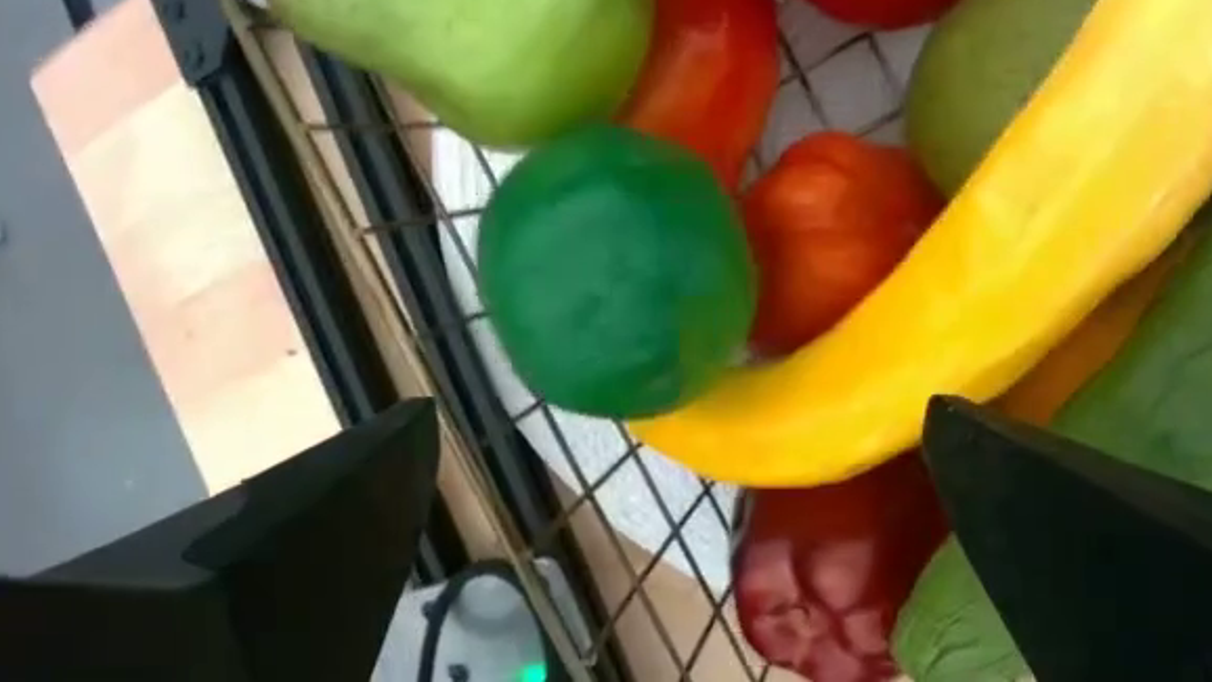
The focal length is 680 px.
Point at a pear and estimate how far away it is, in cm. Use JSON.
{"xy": [498, 13], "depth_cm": 14.1}
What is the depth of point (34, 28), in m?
1.407
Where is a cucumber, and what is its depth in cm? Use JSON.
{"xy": [1179, 408], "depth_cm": 11.7}
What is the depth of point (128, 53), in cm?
31.5
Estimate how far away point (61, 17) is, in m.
1.383
